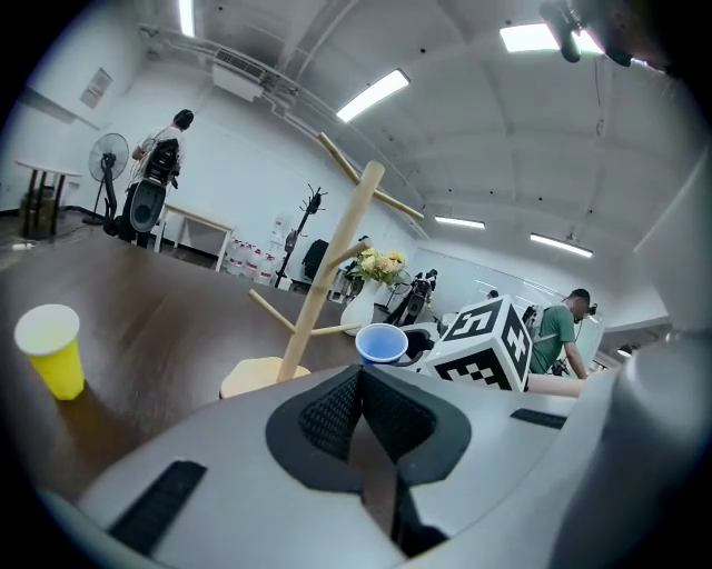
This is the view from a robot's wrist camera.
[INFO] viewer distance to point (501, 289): 10.7 ft
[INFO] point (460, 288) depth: 13.0 ft
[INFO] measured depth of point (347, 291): 11.7 ft
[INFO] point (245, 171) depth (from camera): 7.3 ft
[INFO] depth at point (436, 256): 15.3 ft
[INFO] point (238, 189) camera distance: 7.5 ft
